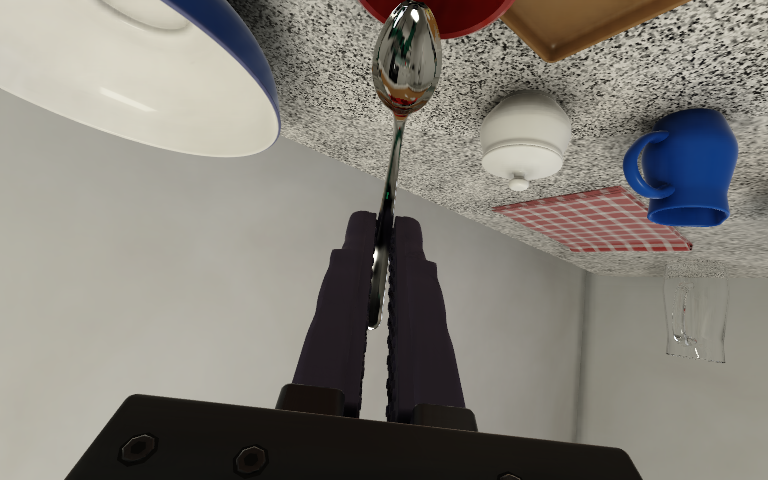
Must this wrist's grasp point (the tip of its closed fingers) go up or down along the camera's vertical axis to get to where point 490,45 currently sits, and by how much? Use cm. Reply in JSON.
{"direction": "up", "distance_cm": 16.4}

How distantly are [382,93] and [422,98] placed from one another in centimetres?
1.7

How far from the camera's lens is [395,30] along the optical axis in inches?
6.20

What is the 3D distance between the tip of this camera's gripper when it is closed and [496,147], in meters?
0.24

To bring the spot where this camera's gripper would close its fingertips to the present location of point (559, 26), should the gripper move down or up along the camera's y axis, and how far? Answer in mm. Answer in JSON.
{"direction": "up", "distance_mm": 160}

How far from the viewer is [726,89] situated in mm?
330

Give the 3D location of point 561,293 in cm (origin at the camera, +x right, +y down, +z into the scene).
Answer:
(57.8, 17.4, 123.4)

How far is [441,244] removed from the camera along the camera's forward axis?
0.92 m

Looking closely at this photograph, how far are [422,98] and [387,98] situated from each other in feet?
0.05

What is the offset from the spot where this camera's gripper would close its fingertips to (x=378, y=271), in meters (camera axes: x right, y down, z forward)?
(-0.002, 0.018, 0.001)

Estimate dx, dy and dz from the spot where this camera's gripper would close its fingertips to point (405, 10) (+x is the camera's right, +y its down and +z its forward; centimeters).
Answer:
(0.9, -9.0, -1.4)

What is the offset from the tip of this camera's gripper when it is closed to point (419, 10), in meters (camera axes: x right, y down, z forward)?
(0.015, -0.090, -0.013)

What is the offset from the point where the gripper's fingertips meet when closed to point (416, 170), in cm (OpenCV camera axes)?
(5.3, -11.0, 45.1)

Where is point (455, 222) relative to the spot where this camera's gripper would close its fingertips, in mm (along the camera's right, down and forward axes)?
(180, -40, 785)

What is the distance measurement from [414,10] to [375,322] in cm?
13.4

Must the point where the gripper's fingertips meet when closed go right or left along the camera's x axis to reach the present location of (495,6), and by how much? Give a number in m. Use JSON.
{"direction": "right", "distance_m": 0.053}

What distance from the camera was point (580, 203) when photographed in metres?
0.62

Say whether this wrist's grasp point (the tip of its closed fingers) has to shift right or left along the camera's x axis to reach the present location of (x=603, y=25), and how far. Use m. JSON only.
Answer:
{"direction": "right", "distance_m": 0.162}

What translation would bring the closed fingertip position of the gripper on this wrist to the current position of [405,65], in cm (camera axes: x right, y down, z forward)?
(0.9, -7.1, -0.6)

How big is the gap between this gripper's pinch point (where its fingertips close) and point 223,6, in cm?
20.0
